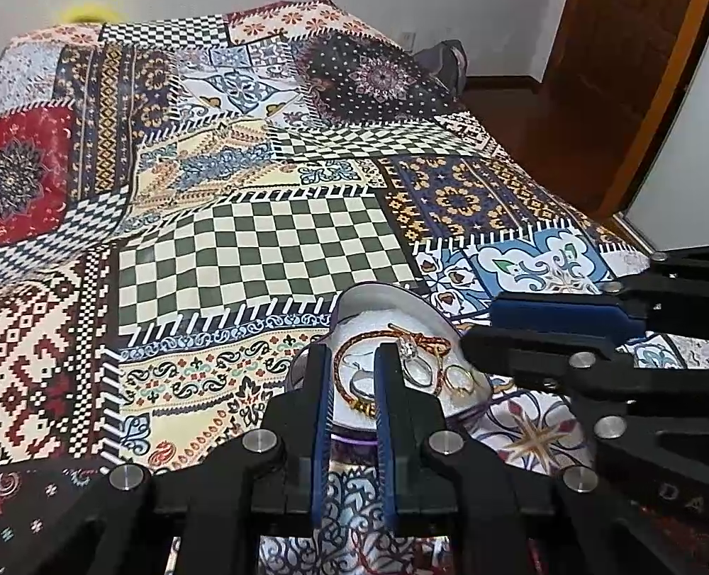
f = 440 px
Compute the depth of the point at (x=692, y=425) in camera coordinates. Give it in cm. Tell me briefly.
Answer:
Depth: 7.8 centimeters.
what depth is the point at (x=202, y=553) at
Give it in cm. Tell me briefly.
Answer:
Estimated at 5.4 centimeters.
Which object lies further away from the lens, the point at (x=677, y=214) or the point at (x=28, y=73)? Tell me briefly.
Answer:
The more distant is the point at (x=677, y=214).
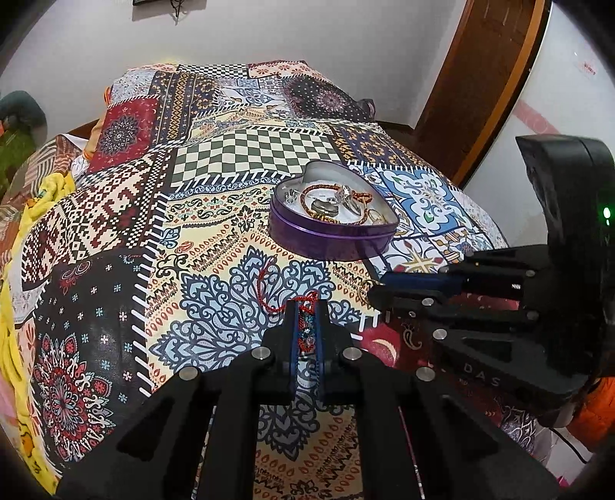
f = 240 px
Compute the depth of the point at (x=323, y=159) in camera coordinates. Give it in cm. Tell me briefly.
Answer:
Depth: 28.0 centimeters.
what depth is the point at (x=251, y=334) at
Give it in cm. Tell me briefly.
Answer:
Estimated at 14.1 centimeters.
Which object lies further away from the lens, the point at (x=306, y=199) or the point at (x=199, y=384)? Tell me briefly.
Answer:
The more distant is the point at (x=306, y=199).
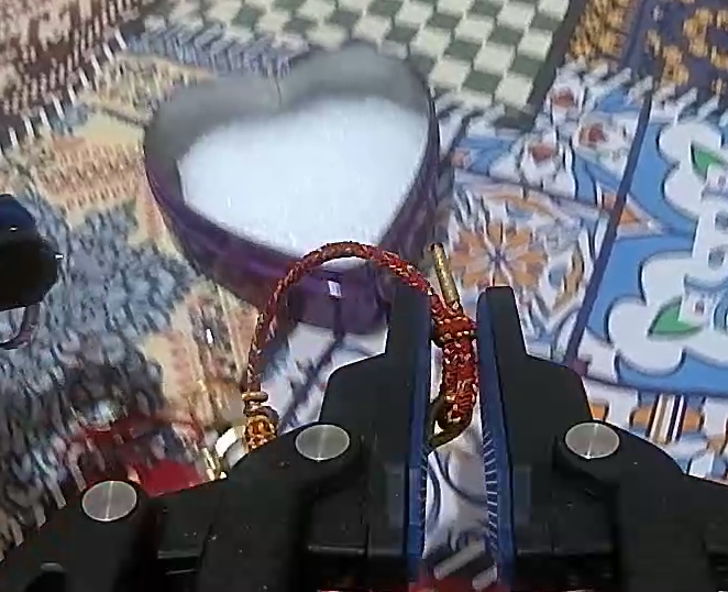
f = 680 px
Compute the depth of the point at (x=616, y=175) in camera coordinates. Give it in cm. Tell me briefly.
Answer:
Depth: 23.6 centimeters.
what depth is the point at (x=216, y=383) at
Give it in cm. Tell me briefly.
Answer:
Estimated at 20.6 centimeters.
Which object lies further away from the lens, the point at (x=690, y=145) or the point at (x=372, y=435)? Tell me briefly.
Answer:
The more distant is the point at (x=690, y=145).
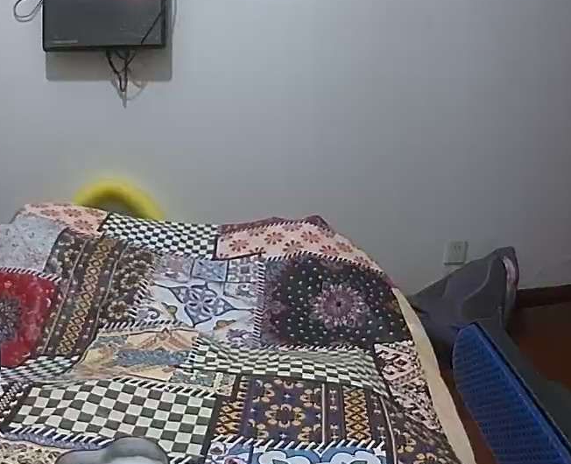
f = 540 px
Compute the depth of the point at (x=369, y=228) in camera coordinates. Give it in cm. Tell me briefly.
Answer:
Depth: 188.0 centimeters.
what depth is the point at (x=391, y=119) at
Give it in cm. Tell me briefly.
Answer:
Estimated at 176.2 centimeters.
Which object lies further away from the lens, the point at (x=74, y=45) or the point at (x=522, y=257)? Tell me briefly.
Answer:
The more distant is the point at (x=522, y=257).
